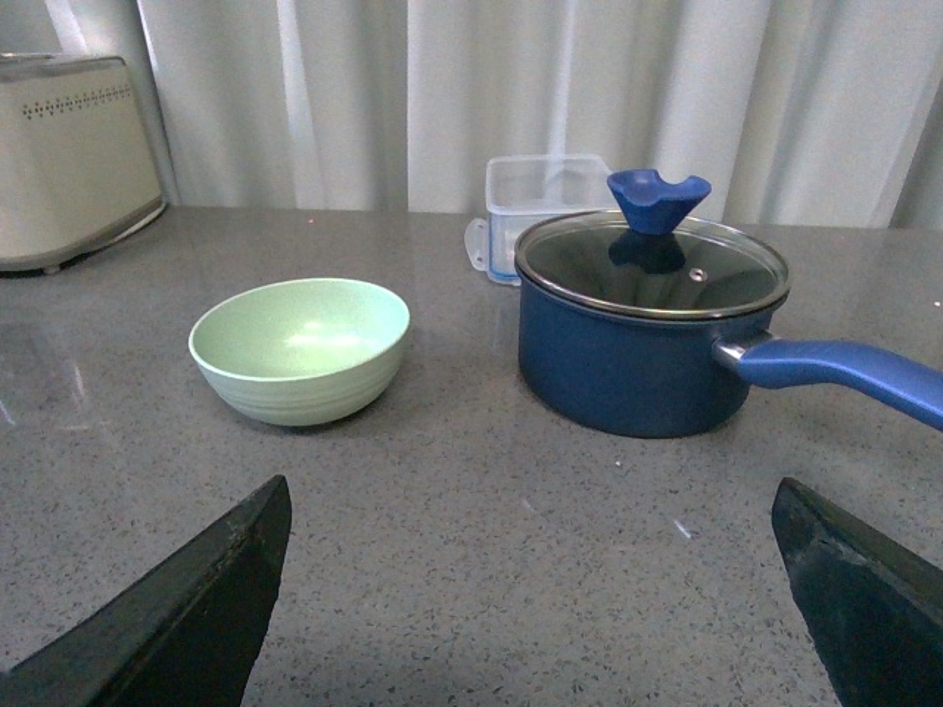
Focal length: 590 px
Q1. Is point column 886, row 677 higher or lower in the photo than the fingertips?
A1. Lower.

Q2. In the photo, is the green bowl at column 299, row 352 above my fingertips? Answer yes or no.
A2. Yes.

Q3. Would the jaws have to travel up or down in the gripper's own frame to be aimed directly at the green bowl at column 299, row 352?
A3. Down.

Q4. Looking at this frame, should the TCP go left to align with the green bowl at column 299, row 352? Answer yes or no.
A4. Yes.

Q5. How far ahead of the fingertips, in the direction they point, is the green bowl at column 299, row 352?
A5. 28.9 centimeters.

